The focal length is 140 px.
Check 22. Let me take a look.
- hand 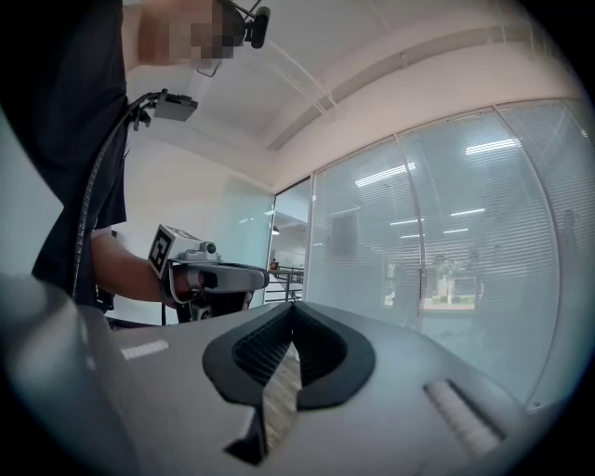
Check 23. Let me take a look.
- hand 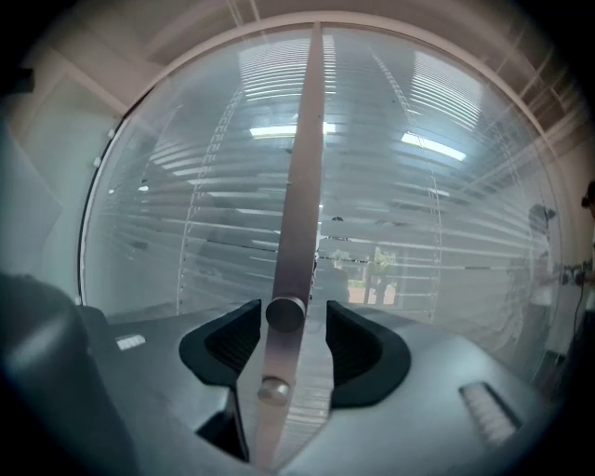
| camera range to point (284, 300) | 0.10 metres |
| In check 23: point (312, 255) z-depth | 0.11 metres |
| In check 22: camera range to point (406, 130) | 0.89 metres |
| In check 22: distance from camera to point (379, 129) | 1.10 metres |
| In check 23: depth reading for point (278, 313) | 0.10 metres |
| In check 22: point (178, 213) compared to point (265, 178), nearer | Point (178, 213) |
